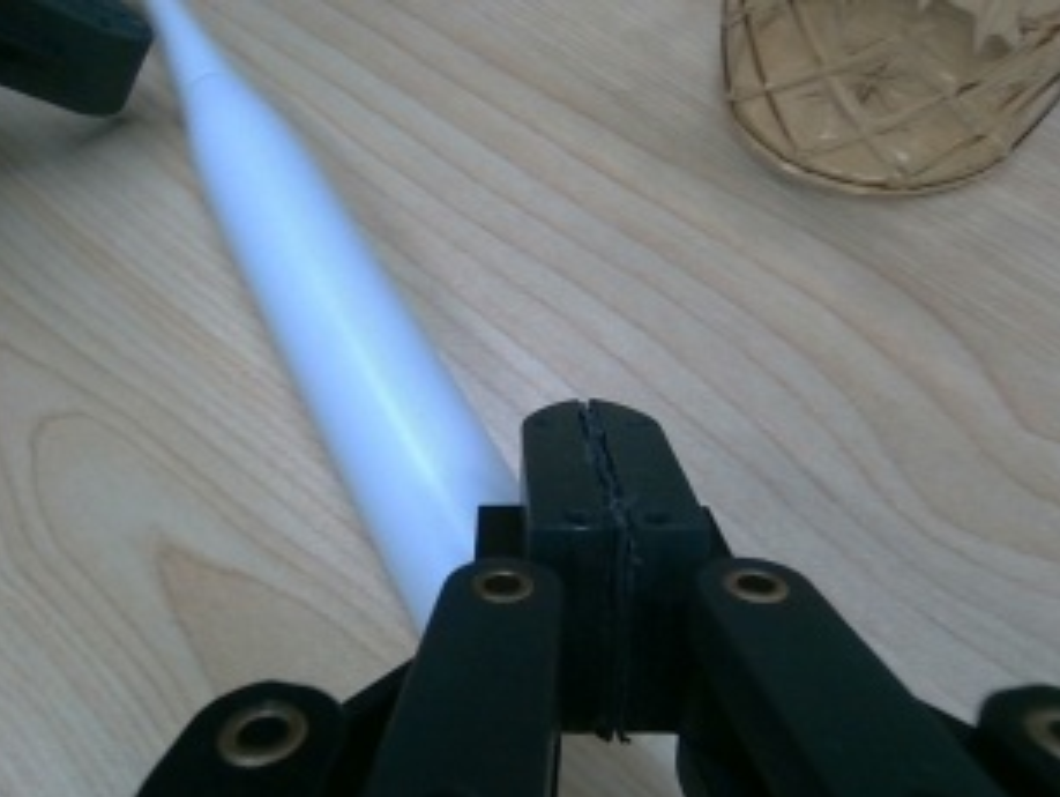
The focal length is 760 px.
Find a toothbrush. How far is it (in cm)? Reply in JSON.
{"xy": [417, 459], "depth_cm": 10.4}
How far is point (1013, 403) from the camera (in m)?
0.137
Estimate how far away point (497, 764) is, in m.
0.051
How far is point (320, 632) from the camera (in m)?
0.129
